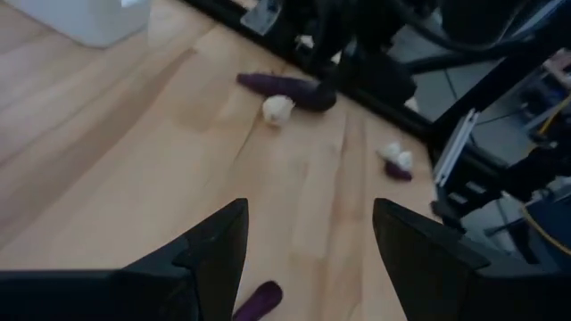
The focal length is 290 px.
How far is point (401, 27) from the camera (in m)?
0.295
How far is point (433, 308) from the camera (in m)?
0.071
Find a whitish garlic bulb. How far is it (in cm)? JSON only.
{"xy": [278, 105], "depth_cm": 39.3}
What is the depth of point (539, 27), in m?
0.425
